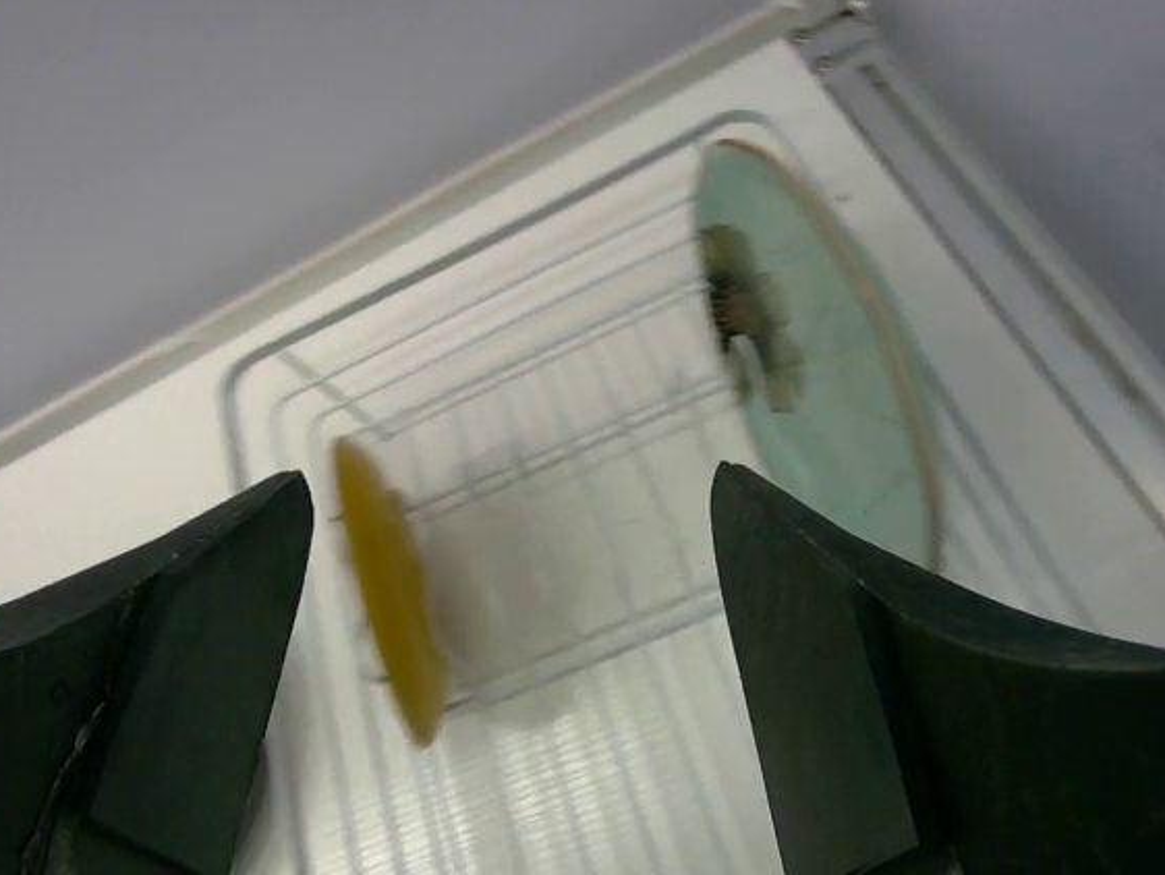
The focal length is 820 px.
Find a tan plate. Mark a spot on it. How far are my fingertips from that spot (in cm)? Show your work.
Where the fingertips would meet: pixel (510, 489), depth: about 14.9 cm
Tan plate: pixel (384, 558), depth: about 34.2 cm
Ahead = object depth - fingertip depth = 34.2 - 14.9 = 19.3 cm
Right of the fingertips: about -5.9 cm
Down from the fingertips: about 5.4 cm
Straight-line distance = sqrt(ahead^2 + right^2 + down^2) = sqrt(19.3^2 + (-5.9)^2 + 5.4^2) = 20.9 cm
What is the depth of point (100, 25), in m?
0.418
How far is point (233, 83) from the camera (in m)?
0.471
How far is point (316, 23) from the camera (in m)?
0.459
